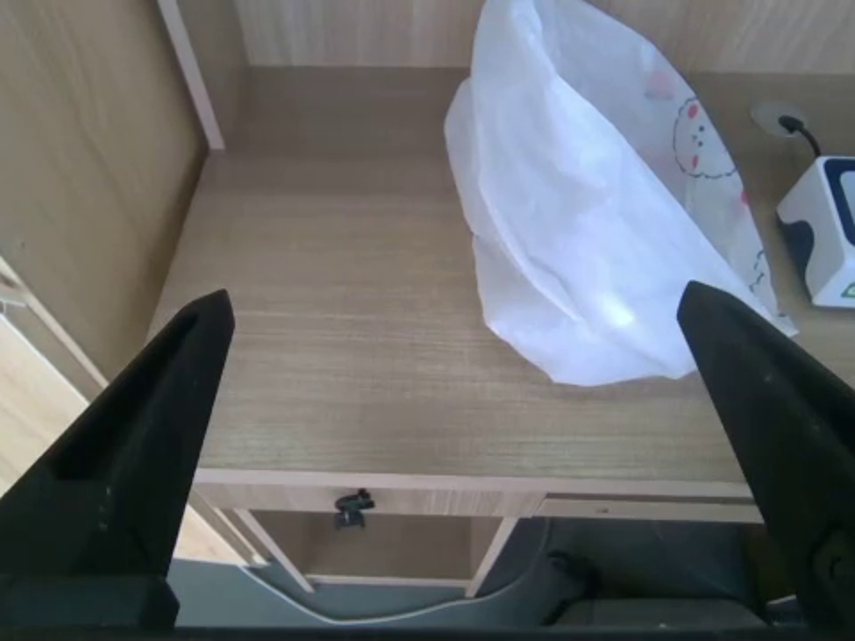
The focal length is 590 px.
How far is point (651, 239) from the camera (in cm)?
38.8
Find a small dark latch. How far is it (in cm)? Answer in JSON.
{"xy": [357, 501], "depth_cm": 45.3}
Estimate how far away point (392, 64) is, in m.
0.665
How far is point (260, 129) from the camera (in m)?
0.606
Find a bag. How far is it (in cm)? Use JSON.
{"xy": [606, 210], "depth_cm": 38.8}
